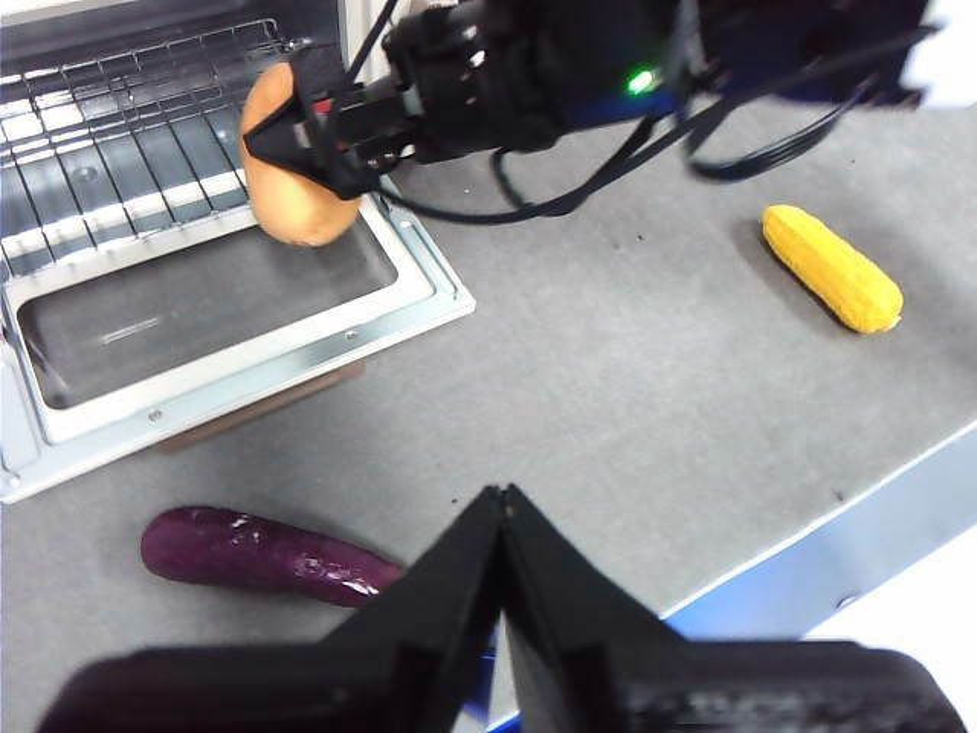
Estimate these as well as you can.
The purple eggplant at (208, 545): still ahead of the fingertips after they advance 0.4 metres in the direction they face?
No.
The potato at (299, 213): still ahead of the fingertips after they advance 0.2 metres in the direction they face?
Yes.
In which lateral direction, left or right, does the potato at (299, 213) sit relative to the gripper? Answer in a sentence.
Horizontally, the potato at (299, 213) is offset from the gripper to the left.
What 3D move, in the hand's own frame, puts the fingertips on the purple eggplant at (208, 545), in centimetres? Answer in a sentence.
In the gripper's own frame, the offset from the fingertips to the purple eggplant at (208, 545) is 16.2 centimetres to the left, 15.6 centimetres down and 22.0 centimetres forward.
